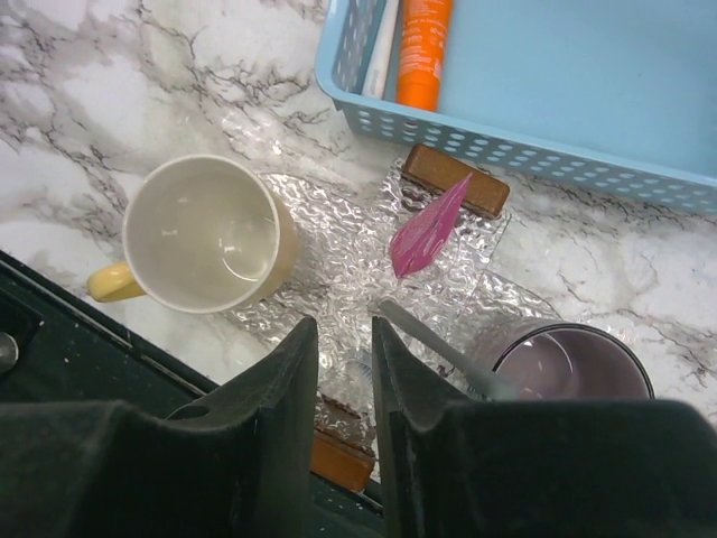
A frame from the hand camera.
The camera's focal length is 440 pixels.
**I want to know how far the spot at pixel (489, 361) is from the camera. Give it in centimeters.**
23.4 centimeters

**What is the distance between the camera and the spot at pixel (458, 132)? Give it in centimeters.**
25.8 centimeters

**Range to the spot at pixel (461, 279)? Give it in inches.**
10.0 inches

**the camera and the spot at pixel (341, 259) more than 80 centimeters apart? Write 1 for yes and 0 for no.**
0

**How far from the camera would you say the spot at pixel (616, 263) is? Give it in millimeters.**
313 millimeters

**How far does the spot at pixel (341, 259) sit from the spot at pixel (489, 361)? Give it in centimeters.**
13.3 centimeters

